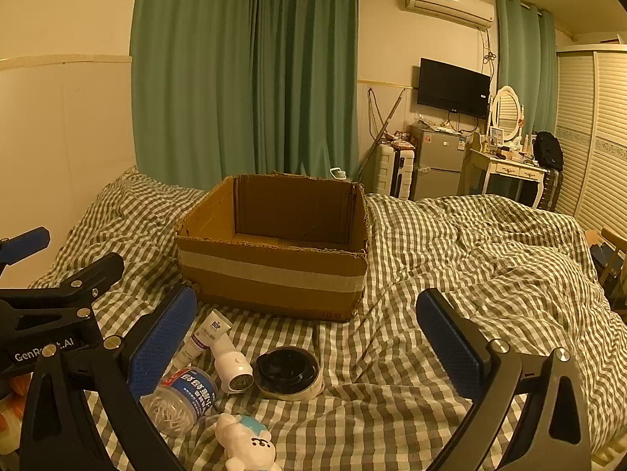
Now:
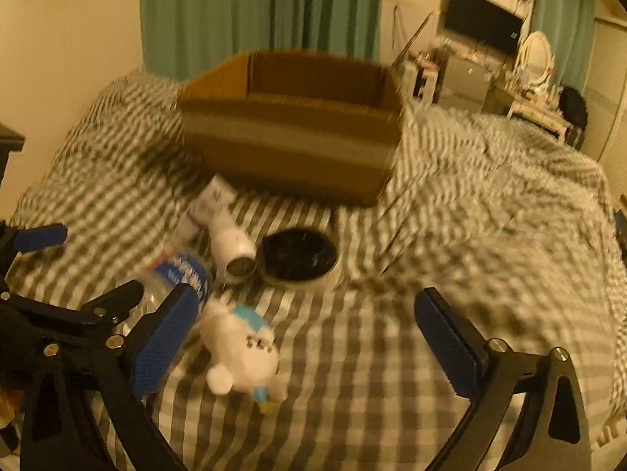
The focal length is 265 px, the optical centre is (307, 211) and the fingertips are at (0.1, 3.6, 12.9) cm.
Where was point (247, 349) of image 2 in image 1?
[252, 447]
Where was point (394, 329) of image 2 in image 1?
[360, 427]
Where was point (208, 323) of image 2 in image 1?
[222, 429]
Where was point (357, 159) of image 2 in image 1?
[331, 289]
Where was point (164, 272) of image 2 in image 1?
[178, 388]
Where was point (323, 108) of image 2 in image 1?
[300, 250]
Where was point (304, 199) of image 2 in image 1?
[289, 318]
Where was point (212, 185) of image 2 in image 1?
[211, 316]
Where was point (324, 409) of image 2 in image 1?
out of view
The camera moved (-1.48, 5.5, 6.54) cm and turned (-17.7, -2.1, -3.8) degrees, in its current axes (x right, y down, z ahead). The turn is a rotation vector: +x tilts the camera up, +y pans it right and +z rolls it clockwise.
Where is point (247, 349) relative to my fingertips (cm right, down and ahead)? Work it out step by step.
Same point in image 1: (252, 447)
Lens distortion: too large to triangulate
Estimated depth ≈ 13.1 cm
Right of the camera ≈ -3.4 cm
Down from the camera ≈ 7.7 cm
Offset = (right, down, depth) - fingertips = (-3.4, 7.7, 13.1) - (0.1, 3.6, 12.9) = (-3.5, 4.1, 0.2) cm
Between the fingers? no
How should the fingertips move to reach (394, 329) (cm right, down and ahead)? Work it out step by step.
Same point in image 1: (360, 427)
Lens distortion: large, but it mostly cancels out here
Corrected for the turn = (360, 427) rotated by (17.7, 2.1, 3.8) degrees = (351, 319)
Disparity in x = 351 - 394 = -43 px
Pixels from centre = 351 - 307 = 44 px
Depth = (focal length · move right - pixels from centre · move ahead) / disparity = (265 · (-1.48) - 44 · 6.54) / (-43) = (-392.2 - 287.76) / (-43) = -679.96 / (-43) = 15.8 cm
Right of the camera ≈ 5.8 cm
Down from the camera ≈ 7.9 cm
Offset = (right, down, depth) - fingertips = (5.8, 7.9, 15.8) - (0.1, 3.6, 12.9) = (5.7, 4.3, 2.9) cm
Between the fingers? no
